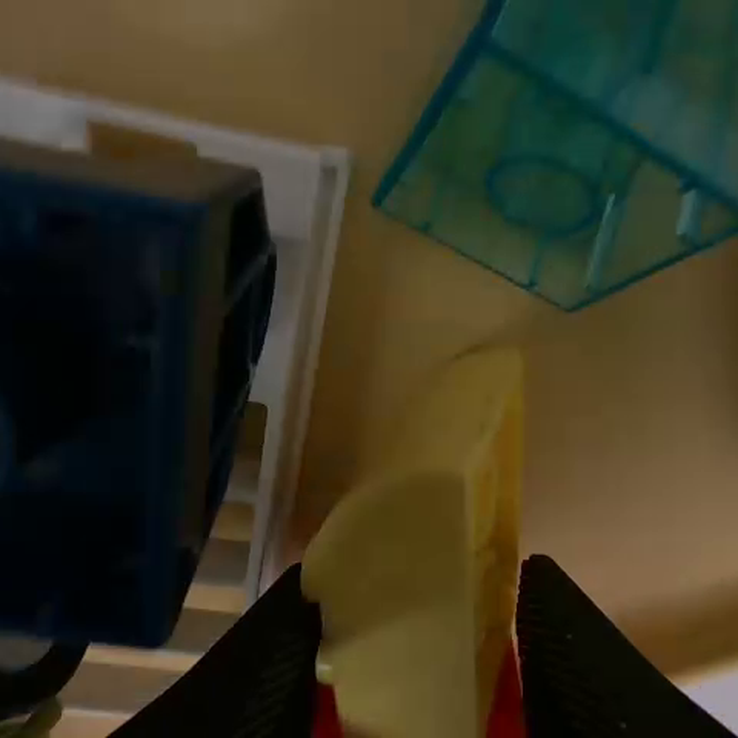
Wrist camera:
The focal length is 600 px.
Give the two-axis move, ignoring depth, that centers the gripper on the yellow block at [406, 591]. Measure in cm.
0.2 cm to the left, then 2.0 cm up
